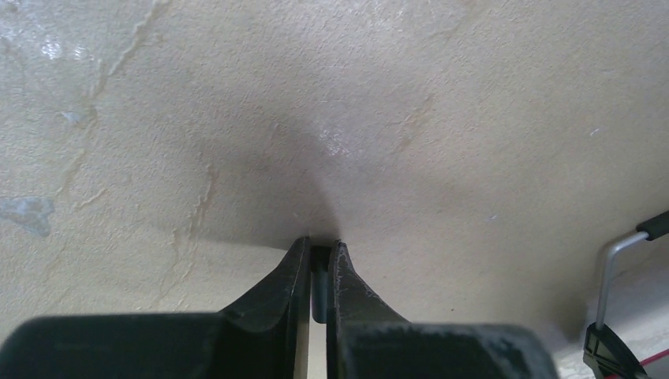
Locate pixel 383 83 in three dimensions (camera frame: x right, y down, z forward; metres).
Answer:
(0.015, -0.037, 0.114)

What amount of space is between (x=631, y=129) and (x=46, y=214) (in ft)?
0.791

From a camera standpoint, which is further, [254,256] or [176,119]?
[254,256]

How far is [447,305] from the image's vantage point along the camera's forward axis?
0.208m

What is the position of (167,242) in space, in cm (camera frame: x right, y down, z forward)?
(-6.7, 1.9, 13.2)

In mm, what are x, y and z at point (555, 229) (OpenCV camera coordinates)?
(121, 21, 188)

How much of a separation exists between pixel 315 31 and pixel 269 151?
0.138 ft

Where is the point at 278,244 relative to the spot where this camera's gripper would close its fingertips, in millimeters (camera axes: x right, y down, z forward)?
(-19, -2, -2)

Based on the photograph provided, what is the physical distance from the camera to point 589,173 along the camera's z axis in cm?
16.6

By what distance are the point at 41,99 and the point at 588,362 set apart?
0.406 m

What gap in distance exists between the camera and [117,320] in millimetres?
33

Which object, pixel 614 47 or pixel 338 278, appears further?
pixel 614 47

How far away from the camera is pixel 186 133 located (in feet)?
0.356

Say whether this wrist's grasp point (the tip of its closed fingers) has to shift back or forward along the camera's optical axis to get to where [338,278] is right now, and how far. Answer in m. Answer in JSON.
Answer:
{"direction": "back", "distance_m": 0.049}

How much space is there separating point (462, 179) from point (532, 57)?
5.3cm

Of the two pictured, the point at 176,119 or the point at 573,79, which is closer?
the point at 176,119

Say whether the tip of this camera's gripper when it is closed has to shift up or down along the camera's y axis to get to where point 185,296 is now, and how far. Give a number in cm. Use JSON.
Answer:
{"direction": "down", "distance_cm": 2.3}

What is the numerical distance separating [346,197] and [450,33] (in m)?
0.070

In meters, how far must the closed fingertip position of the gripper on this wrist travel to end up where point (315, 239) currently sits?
0.005

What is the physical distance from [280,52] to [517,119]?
97mm

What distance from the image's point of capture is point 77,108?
0.097 meters

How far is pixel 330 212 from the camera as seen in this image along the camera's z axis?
0.142 meters

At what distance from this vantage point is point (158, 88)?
0.099 meters

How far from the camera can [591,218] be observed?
190mm

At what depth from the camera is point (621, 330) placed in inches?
12.00
